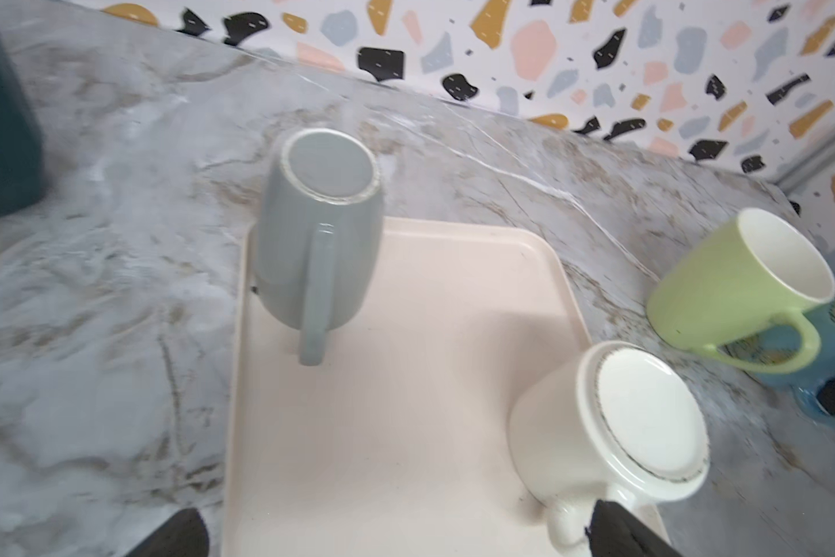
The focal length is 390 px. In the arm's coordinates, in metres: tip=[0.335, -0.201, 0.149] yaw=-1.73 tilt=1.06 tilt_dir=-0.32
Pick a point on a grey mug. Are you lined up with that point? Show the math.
Grey mug: pixel (317, 230)
Going straight down, the gripper lands at: (329, 551)
Error right in the picture ≈ -0.030 m
Error up in the picture ≈ 0.125 m
Picture right, in the arm's axes = (cos(yaw), sin(yaw)) = (cos(-1.73), sin(-1.73)) = (-0.159, -0.987)
Picture up, in the arm's axes = (-sin(yaw), cos(yaw)) = (0.987, -0.159)
Move = error right × picture right + error up × picture up = -0.030 × (-0.159, -0.987) + 0.125 × (0.987, -0.159) = (0.128, 0.010) m
Goal = tip + move = (0.335, -0.201) + (0.128, 0.010) = (0.463, -0.191) m
Distance to move = √(0.128² + 0.010²) = 0.128 m
Lined up (within 0.02 m)? 0.128 ≥ 0.02, so no
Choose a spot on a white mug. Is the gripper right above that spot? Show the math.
White mug: pixel (605, 427)
Going straight down, the gripper lands at: (329, 551)
Error right in the picture ≈ 0.123 m
Error up in the picture ≈ 0.048 m
Picture right, in the arm's axes = (cos(yaw), sin(yaw)) = (cos(-1.73), sin(-1.73)) = (-0.159, -0.987)
Picture up, in the arm's axes = (-sin(yaw), cos(yaw)) = (0.987, -0.159)
Move = error right × picture right + error up × picture up = 0.123 × (-0.159, -0.987) + 0.048 × (0.987, -0.159) = (0.028, -0.129) m
Goal = tip + move = (0.335, -0.201) + (0.028, -0.129) = (0.363, -0.330) m
Distance to move = √(0.028² + (-0.129)²) = 0.132 m
Lined up (within 0.02 m)? 0.132 ≥ 0.02, so no
